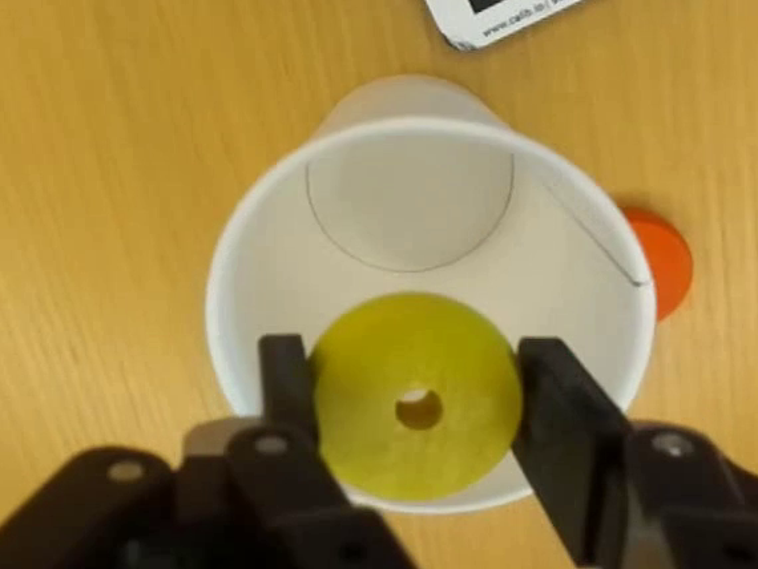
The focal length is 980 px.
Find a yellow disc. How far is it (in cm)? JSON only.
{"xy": [403, 346], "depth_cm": 15.8}
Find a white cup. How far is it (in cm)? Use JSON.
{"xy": [407, 209], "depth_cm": 29.0}
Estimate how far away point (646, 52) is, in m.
0.271
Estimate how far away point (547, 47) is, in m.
0.274
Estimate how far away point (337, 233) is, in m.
0.295
